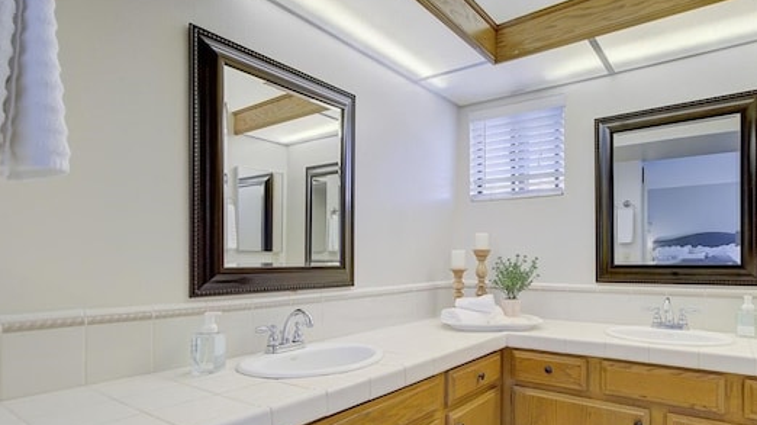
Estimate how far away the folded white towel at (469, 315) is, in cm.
224.8
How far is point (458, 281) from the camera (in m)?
2.65
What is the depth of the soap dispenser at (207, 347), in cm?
136.8
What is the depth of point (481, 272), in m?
2.65
